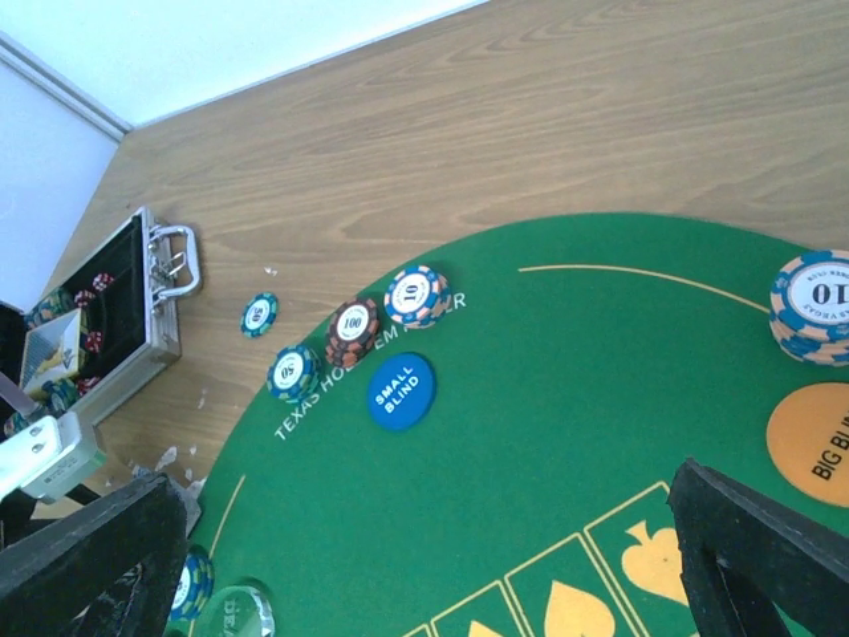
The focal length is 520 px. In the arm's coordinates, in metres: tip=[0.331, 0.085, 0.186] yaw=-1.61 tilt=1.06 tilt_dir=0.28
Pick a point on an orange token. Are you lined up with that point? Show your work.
Orange token: pixel (809, 424)
Where the gripper would land if lowered vertically: (623, 563)
Error right in the image ≈ 0.084 m
Error up in the image ≈ 0.047 m
Image right, in the arm's axes = (cos(yaw), sin(yaw)) = (cos(-1.61), sin(-1.61)) = (-0.039, -0.999)
Image up, in the arm's axes = (-sin(yaw), cos(yaw)) = (0.999, -0.039)
Move = error right × image right + error up × image up = 0.084 × (-0.039, -0.999) + 0.047 × (0.999, -0.039) = (0.044, -0.086) m
Target = tip + move = (0.331, 0.085) + (0.044, -0.086) = (0.375, -0.001) m
Length of the move = √(0.044² + (-0.086)²) = 0.097 m
Lined up (within 0.02 m)? 0.097 ≥ 0.02, so no
